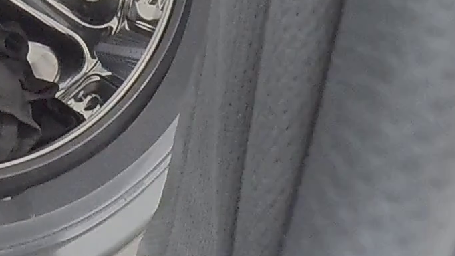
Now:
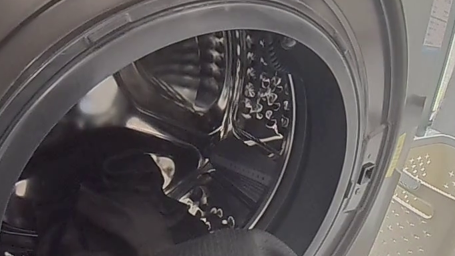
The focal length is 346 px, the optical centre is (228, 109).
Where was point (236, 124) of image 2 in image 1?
[128, 14]
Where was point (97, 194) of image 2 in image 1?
out of view
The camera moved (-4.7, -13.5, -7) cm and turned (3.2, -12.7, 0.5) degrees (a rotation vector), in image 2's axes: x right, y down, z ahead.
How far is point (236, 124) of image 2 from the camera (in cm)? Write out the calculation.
Same point in image 1: (128, 14)
Lens distortion: small
Without the rotation = (128, 14) rotated by (-3.2, 12.7, -0.5) degrees = (207, 38)
Parallax in y = 38 − 124 = -86 px
Pixels from centre = 38 − 109 = -71 px
Depth = (focal length × move down − pixels from centre × move ahead) ÷ parallax = (346 × (-13.5) − (-71) × (-7)) ÷ (-86) = (-4671 − 497) ÷ (-86) = -5168 ÷ (-86) = 60.1 cm
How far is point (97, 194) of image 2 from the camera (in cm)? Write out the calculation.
Same point in image 1: out of view, so can't triangulate
Estimated depth ≈ 41.1 cm
